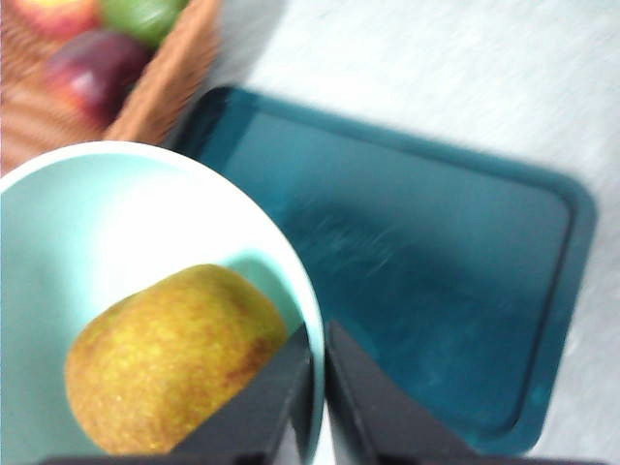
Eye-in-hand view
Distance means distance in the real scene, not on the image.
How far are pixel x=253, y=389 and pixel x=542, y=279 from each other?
roughly 0.208 m
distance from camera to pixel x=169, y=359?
Around 0.121 m.
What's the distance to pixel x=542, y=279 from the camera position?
The camera is 0.243 m from pixel x=542, y=279.
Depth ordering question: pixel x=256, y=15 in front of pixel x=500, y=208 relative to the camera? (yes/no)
No.
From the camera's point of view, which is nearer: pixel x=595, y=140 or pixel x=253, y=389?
Pixel x=253, y=389 sits closer.
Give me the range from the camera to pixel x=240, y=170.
Looks like 0.296 m.
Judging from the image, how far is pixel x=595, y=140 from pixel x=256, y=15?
I get 0.251 m.
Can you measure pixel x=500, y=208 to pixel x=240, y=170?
approx 0.167 m
